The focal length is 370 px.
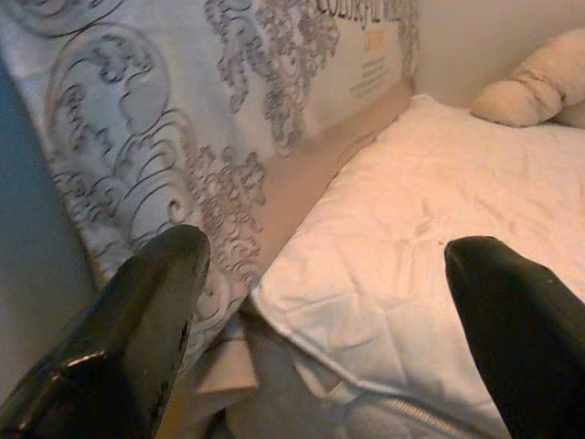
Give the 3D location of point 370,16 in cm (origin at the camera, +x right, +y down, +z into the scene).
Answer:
(15.4, -43.0, 78.2)

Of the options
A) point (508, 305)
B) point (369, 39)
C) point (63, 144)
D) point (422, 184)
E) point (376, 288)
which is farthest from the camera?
point (369, 39)

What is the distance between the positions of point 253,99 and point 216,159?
9.6cm

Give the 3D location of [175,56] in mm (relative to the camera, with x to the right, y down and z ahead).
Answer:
(-95, -128, 289)

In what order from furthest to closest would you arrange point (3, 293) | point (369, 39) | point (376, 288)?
point (369, 39) → point (376, 288) → point (3, 293)

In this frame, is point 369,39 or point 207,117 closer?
point 207,117

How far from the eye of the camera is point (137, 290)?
6.7 centimetres

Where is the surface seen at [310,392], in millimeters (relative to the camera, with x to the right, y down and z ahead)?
(13, 177, 383)

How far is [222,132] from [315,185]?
25.2cm

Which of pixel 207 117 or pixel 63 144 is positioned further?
pixel 207 117

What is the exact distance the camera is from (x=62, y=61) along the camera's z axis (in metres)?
0.23

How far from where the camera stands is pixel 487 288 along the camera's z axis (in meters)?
0.08

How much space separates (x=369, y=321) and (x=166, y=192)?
0.768ft

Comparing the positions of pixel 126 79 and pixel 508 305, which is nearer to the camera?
pixel 508 305

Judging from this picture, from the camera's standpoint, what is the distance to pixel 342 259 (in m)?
0.44

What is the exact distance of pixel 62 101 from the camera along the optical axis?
0.23 metres

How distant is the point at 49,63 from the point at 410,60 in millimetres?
1233

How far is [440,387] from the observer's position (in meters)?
0.35

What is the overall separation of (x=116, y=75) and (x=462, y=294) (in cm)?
24.8

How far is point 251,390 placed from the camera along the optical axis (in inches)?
15.41

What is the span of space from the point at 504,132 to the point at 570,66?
29.2 cm

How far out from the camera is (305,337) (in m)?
0.37

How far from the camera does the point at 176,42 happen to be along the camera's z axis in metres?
0.29
